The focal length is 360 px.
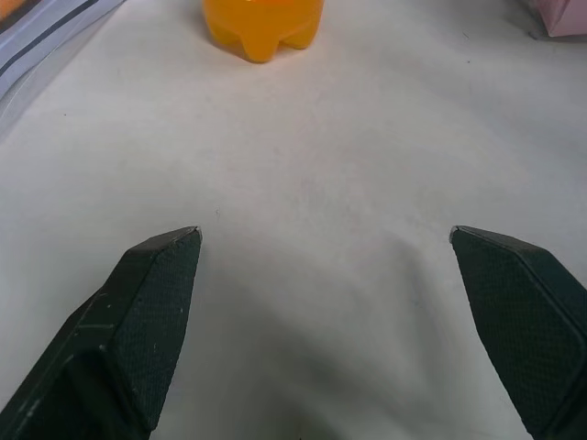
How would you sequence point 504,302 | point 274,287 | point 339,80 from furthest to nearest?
point 339,80
point 274,287
point 504,302

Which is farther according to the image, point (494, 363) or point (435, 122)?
point (435, 122)

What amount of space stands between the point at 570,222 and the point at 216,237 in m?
0.13

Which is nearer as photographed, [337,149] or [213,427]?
[213,427]

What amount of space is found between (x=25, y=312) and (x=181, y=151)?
0.240ft

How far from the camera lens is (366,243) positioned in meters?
0.12

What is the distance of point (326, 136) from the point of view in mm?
148

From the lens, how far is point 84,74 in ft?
0.53

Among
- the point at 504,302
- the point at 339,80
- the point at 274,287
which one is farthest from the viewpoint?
the point at 339,80

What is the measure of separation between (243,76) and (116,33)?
0.233 feet

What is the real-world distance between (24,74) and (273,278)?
133mm

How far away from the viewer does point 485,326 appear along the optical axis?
0.08 m

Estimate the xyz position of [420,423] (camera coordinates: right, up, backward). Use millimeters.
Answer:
(34, -54, -96)

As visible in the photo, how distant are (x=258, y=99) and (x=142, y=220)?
7.0 centimetres

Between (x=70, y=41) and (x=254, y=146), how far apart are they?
4.08 inches

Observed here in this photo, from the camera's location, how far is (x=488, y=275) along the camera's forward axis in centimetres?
8.3

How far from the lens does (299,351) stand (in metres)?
0.10

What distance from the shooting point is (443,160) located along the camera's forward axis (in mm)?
144

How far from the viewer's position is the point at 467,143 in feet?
0.49

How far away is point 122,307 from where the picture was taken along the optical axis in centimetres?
6.1

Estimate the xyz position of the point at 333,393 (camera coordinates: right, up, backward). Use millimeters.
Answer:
(11, -48, -99)

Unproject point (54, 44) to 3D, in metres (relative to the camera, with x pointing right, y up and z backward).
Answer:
(-0.105, 0.078, -0.156)
